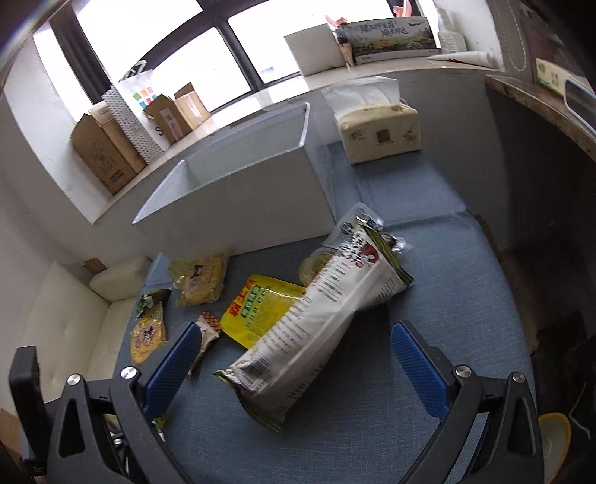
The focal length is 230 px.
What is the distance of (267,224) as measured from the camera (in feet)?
0.911

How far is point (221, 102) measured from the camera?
851 millimetres

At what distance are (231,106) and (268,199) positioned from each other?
2.502ft

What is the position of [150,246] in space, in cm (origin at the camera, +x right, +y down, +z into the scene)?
(-55.6, -4.4, 76.7)

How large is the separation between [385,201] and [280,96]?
0.381 m

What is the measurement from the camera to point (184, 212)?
0.268 meters

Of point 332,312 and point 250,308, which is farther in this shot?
point 250,308

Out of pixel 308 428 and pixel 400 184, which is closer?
pixel 308 428

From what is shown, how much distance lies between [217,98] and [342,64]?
1.957 feet

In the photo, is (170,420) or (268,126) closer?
(170,420)

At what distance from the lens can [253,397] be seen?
143 millimetres

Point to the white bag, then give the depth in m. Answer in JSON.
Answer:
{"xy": [316, 323], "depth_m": 0.153}

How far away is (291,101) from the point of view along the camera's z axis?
1.278ft

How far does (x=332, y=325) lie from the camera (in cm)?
15.0

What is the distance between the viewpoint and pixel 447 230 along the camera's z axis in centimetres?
21.3

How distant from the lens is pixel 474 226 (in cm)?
20.0

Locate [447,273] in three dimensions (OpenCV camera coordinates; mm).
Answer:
(150, 15, 187)

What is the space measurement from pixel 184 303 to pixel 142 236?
24.05 inches
